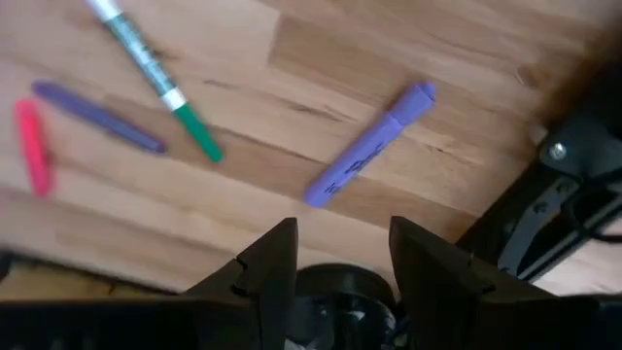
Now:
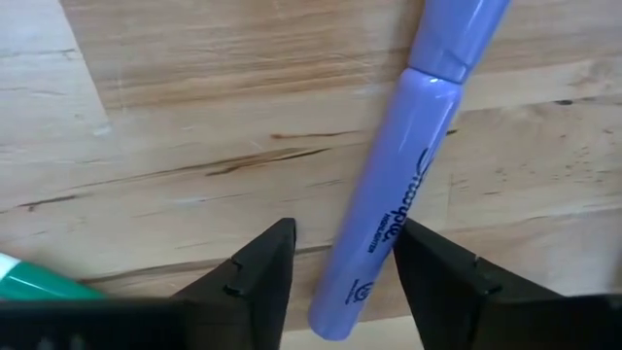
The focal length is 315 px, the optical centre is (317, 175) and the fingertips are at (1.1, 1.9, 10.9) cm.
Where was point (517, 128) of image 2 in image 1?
[419, 151]
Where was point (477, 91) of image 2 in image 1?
[410, 130]
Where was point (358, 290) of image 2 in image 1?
[332, 187]
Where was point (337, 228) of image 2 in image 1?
[334, 157]
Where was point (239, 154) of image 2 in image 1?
[308, 105]
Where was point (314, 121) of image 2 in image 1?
[344, 108]
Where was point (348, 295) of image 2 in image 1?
[327, 188]
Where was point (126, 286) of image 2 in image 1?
[220, 136]
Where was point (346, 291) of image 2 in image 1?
[326, 186]
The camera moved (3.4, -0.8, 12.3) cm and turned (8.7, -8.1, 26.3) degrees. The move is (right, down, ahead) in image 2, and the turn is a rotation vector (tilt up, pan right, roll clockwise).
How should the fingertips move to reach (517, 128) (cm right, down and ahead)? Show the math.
Same point in image 1: (419, 151)
Lens distortion: small
Without the rotation = (419, 151) rotated by (-8.7, 8.1, -26.3) degrees = (456, 142)
Shift in x = 456 - 517 = -61 px
Pixels from centre = 456 - 317 = 139 px
Depth = (focal length * move right - pixels from centre * move ahead) / shift = (315 * 3.4 - 139 * 12.3) / (-61) = (1071 - 1709.7) / (-61) = -638.7 / (-61) = 10.5 cm
Right of the camera = (x - centre x) * depth / focal length = (517 - 317) * 10.5 / 315 = 6.7 cm
Down from the camera = (y - centre y) * depth / focal length = (128 - 175) * 10.5 / 315 = -1.6 cm
Offset = (right, down, depth) - fingertips = (6.7, -1.6, 10.5) - (1.1, 1.9, 10.9) = (5.6, -3.5, -0.4) cm
Would the fingertips close on that exact spot? no
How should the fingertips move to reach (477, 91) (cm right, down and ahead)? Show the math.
Same point in image 1: (410, 130)
Lens distortion: small
Without the rotation = (410, 130) rotated by (-8.7, 8.1, -26.3) degrees = (437, 128)
Shift in x = 437 - 477 = -40 px
Pixels from centre = 437 - 317 = 120 px
Depth = (focal length * move right - pixels from centre * move ahead) / shift = (315 * 3.4 - 120 * 12.3) / (-40) = (1071 - 1476) / (-40) = -405 / (-40) = 10.1 cm
Right of the camera = (x - centre x) * depth / focal length = (477 - 317) * 10.1 / 315 = 5.1 cm
Down from the camera = (y - centre y) * depth / focal length = (91 - 175) * 10.1 / 315 = -2.7 cm
Offset = (right, down, depth) - fingertips = (5.1, -2.7, 10.1) - (1.1, 1.9, 10.9) = (4.0, -4.6, -0.8) cm
Would the fingertips close on that exact spot? no
